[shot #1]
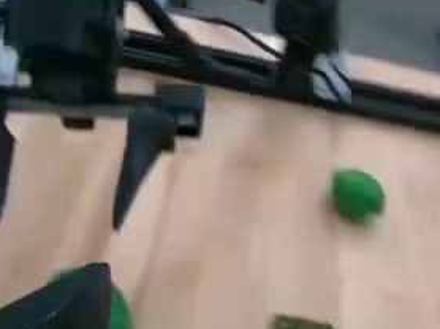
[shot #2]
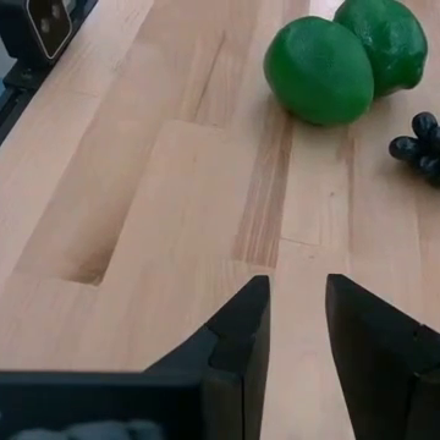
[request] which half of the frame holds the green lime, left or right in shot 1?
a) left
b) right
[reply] b) right
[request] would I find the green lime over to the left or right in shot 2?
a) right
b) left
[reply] a) right
